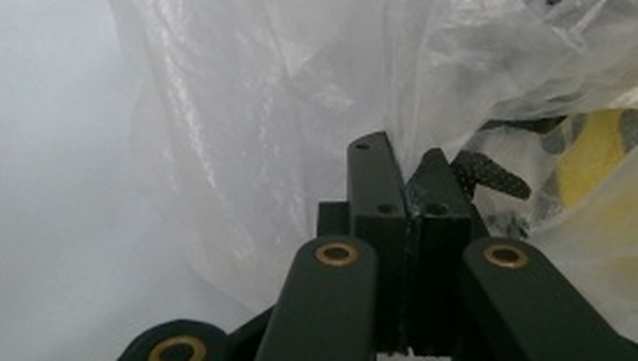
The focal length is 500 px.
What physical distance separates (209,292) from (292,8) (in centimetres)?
8.8

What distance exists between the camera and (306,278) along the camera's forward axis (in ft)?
0.221

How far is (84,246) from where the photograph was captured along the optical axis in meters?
0.112

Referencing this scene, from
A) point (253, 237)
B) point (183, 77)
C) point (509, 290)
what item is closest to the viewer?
point (509, 290)

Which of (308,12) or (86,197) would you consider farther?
(308,12)

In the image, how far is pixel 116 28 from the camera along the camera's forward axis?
0.466 ft

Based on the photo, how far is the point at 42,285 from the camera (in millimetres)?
108

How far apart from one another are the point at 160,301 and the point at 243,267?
21mm

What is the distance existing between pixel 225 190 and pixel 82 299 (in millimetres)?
37

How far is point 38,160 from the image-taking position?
12.3 cm

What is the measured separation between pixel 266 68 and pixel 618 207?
0.092 metres

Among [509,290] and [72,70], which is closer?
[509,290]

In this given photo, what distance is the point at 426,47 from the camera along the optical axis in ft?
0.375

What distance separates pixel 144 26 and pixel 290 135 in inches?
2.20

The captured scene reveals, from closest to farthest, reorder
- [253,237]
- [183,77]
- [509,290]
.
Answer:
[509,290] → [253,237] → [183,77]

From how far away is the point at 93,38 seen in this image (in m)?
0.145

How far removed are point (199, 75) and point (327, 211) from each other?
0.057 m

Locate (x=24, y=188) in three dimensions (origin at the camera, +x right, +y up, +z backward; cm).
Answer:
(-6.8, -0.2, -11.9)

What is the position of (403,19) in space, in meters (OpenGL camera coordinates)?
(0.020, 0.039, -0.120)

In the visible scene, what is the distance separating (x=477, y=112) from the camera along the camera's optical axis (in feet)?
0.370

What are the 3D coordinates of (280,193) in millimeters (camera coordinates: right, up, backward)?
(-8, -3, -109)

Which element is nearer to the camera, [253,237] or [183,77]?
[253,237]

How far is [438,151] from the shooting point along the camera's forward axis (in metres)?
0.101
